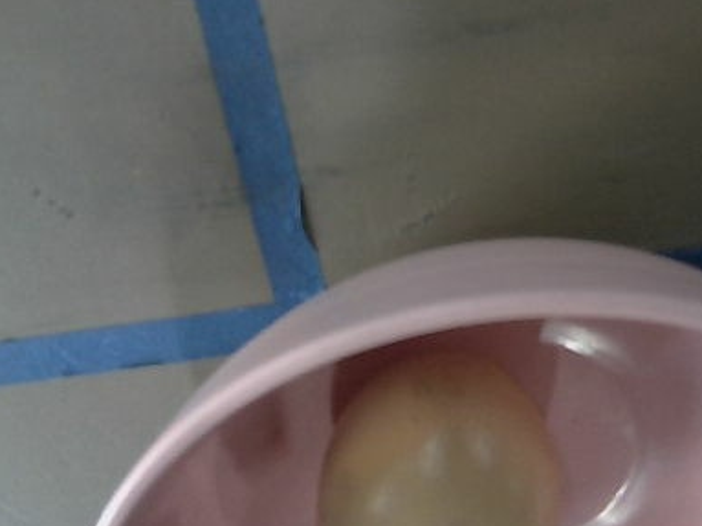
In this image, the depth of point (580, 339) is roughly 6 in.
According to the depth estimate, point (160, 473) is 4 in from the camera.
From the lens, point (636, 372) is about 6 in away.
